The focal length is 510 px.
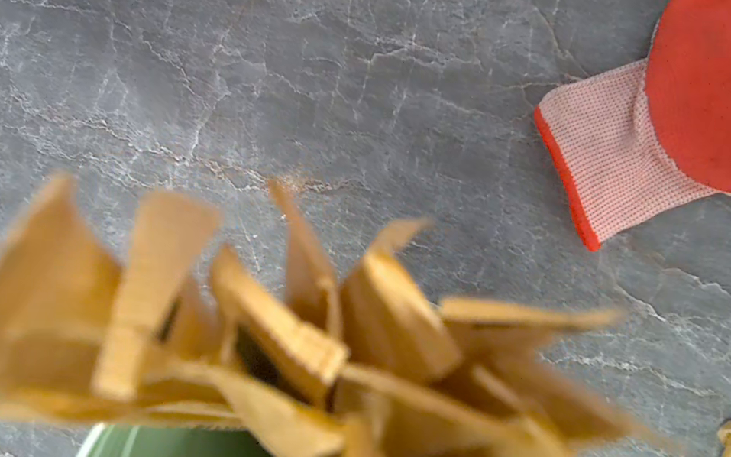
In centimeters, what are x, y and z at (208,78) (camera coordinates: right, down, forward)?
(-8.7, -7.8, 28.4)

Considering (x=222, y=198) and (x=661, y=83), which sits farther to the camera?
(x=222, y=198)

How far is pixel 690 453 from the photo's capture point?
22.4cm

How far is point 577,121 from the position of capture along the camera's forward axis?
0.764 feet

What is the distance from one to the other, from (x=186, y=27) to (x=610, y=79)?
22.3cm

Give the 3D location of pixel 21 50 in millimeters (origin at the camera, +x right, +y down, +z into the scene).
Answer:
(-213, -103, 313)

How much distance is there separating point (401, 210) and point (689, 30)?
0.144 m

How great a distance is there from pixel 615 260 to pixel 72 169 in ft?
0.971

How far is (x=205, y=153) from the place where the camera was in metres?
0.281

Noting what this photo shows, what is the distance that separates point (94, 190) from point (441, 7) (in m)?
0.215

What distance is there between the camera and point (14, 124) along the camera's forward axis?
0.310 m

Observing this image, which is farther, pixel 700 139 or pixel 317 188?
pixel 317 188

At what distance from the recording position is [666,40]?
229 millimetres

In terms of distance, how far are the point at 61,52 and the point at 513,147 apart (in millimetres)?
269

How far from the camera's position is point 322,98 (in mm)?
269

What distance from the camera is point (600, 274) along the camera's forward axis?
0.236 metres

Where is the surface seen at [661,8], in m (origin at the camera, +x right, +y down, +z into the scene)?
(0.135, -0.093, 0.239)

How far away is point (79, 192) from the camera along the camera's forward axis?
0.297 m

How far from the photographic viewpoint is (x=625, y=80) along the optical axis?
236mm

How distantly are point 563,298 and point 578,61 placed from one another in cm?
10.3
